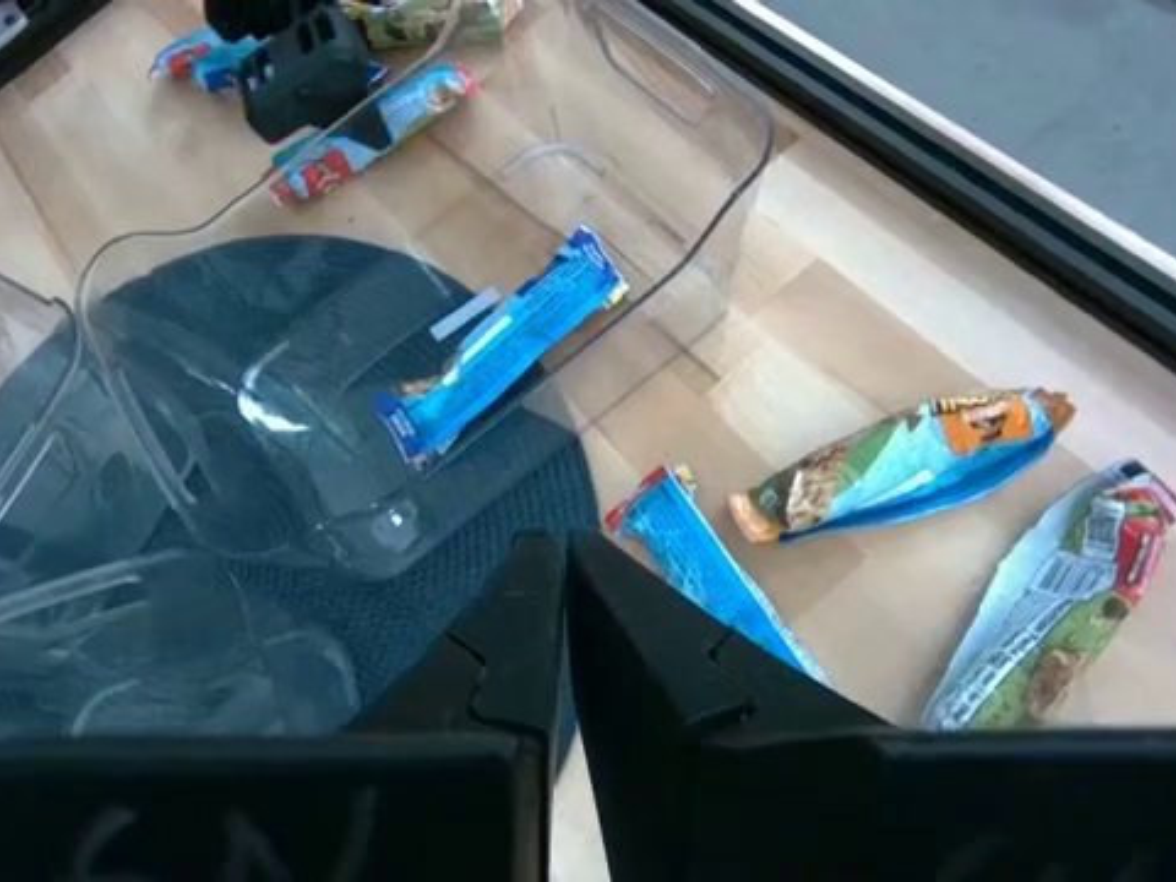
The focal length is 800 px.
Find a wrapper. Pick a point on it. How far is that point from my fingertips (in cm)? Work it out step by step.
Where the fingertips would meet: pixel (577, 575), depth ≈ 10.9 cm
Wrapper: pixel (949, 449), depth ≈ 30.7 cm
Forward = object depth − fingertip depth = 30.7 − 10.9 = 19.8 cm
Right of the fingertips ≈ 16.3 cm
Down from the fingertips ≈ -1.5 cm
Distance = √(forward² + right² + down²) = √(19.8² + 16.3² + (-1.5)²) = 25.7 cm
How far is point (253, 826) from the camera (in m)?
0.03
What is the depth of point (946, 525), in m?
0.31
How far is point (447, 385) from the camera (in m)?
0.36
